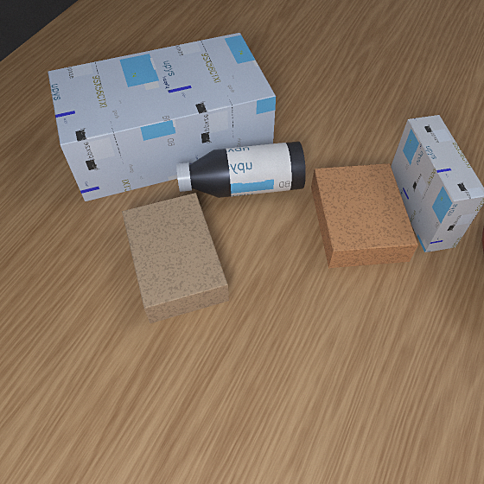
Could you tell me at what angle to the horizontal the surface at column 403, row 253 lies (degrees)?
90
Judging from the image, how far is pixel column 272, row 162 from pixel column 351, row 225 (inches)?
4.0
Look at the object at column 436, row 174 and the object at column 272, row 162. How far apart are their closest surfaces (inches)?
4.0
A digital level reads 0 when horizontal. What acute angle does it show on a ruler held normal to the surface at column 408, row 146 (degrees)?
0
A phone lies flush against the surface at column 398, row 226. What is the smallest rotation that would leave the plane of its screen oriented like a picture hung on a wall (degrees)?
90
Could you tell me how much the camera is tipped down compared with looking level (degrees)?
56
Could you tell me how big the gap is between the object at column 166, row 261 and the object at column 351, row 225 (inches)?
4.1
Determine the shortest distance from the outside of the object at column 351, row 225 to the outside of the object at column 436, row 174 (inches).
0.3
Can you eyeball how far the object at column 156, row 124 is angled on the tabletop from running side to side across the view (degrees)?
18
